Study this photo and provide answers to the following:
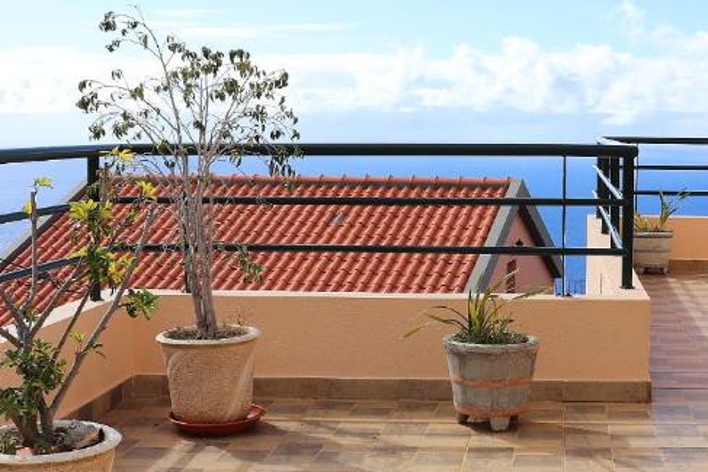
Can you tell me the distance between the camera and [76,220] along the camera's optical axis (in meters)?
3.45

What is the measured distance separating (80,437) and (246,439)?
4.44 feet

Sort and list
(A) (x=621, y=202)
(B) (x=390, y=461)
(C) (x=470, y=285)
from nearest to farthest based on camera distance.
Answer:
(B) (x=390, y=461)
(A) (x=621, y=202)
(C) (x=470, y=285)

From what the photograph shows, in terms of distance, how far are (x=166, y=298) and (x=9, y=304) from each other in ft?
6.58

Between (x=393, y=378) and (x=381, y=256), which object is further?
(x=381, y=256)

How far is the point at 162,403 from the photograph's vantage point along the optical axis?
17.0ft

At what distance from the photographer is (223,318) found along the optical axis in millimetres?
5268

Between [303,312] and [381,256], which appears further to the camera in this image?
[381,256]

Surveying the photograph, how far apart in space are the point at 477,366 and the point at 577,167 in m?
2.17

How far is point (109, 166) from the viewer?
4.27 m

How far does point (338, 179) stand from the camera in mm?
11460

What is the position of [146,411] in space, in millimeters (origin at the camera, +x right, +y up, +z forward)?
(-957, -823, 5033)

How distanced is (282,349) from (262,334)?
126 mm

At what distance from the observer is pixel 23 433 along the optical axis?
3162mm

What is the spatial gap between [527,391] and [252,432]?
1209 mm

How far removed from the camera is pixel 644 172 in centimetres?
940

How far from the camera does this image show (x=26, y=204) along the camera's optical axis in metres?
3.62

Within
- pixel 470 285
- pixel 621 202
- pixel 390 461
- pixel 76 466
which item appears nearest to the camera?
pixel 76 466

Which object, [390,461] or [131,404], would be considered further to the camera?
[131,404]

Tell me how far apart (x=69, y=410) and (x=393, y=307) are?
5.01 feet

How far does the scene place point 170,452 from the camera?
14.3 ft

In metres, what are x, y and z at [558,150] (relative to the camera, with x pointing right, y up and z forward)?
(1.03, 0.43, 5.13)

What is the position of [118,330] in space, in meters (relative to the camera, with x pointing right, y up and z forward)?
(-1.13, -0.46, 5.25)
